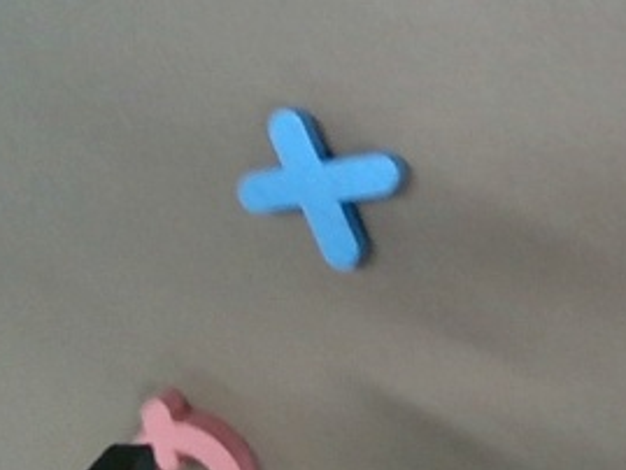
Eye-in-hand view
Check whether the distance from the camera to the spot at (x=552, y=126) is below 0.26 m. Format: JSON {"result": true}
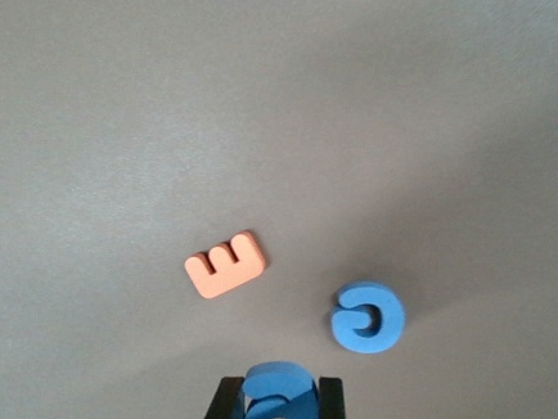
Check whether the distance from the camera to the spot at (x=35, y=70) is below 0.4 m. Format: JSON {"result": true}
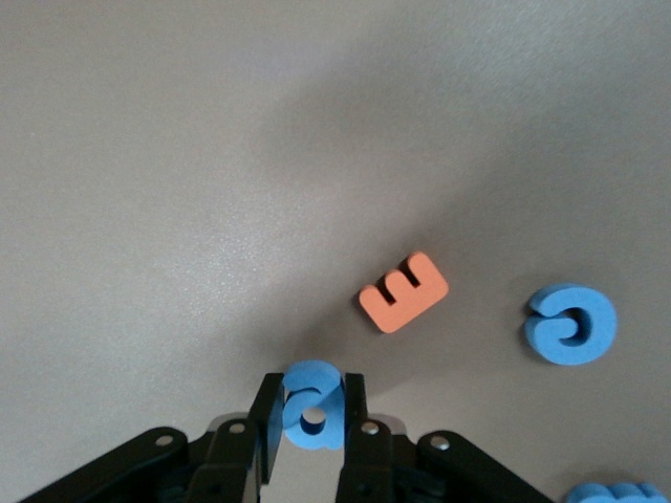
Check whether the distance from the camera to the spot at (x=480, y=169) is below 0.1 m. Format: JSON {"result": false}
